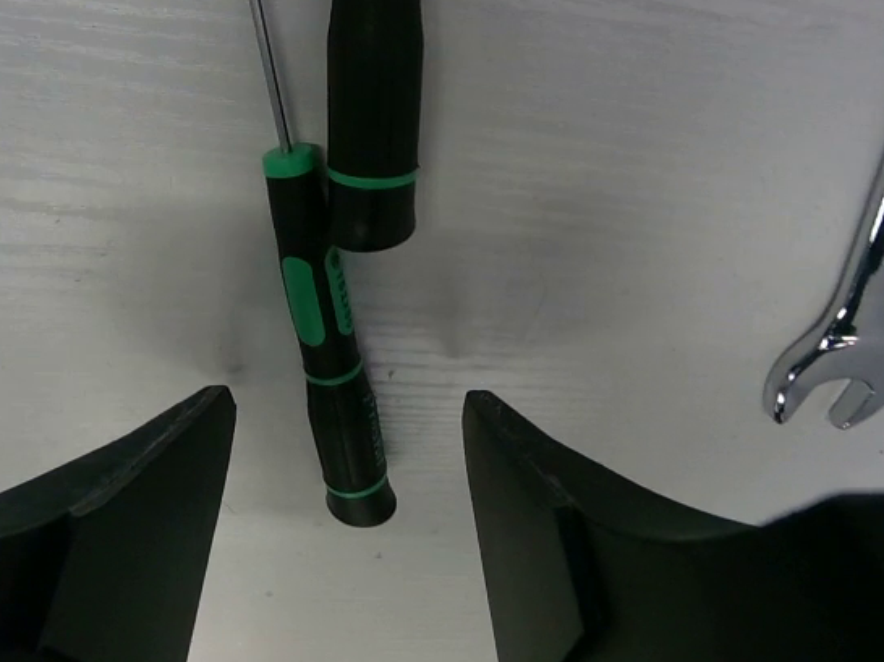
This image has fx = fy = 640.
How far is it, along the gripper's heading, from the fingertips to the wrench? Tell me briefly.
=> 0.6 inches ahead.
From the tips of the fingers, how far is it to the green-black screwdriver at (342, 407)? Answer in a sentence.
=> The green-black screwdriver at (342, 407) is 0.2 inches away.
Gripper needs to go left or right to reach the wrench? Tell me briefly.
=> Hmm, right.
